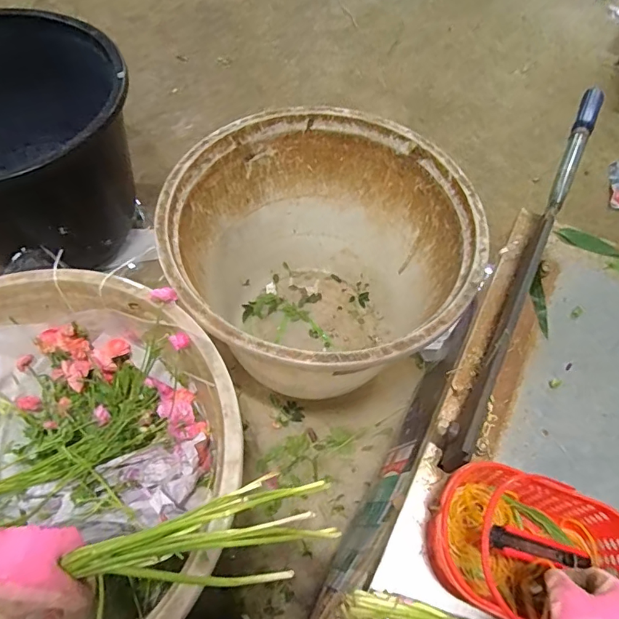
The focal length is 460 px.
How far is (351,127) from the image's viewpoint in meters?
1.228

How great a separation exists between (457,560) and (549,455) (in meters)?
0.181

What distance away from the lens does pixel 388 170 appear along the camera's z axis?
1267 millimetres

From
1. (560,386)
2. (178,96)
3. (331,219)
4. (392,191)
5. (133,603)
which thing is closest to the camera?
(560,386)

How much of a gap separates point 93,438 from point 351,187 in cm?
95.2

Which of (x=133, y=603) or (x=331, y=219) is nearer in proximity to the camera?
(x=133, y=603)

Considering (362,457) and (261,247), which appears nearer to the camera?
(362,457)

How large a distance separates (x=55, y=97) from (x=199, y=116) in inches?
24.07

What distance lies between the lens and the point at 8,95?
1.508 m

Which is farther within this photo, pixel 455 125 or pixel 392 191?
pixel 455 125

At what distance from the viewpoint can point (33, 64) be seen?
1441 millimetres

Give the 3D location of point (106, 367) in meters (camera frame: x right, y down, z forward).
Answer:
(-0.460, 0.132, 1.037)

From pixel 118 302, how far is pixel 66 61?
38.01 inches

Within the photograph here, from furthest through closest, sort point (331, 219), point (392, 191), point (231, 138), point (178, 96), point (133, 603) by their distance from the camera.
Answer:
point (178, 96), point (331, 219), point (392, 191), point (231, 138), point (133, 603)

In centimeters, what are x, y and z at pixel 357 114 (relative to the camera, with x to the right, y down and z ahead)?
(12.8, -51.8, 121.8)

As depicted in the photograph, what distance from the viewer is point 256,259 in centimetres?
156.2

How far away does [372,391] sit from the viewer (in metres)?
1.405

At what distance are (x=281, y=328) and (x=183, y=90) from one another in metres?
1.334

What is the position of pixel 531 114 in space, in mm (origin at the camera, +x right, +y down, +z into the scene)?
(1062, -932, 2194)

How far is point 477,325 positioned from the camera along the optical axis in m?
0.662

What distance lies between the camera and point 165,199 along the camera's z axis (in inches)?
40.50

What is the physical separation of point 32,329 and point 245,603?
0.819 meters

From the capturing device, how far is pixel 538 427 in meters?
0.589
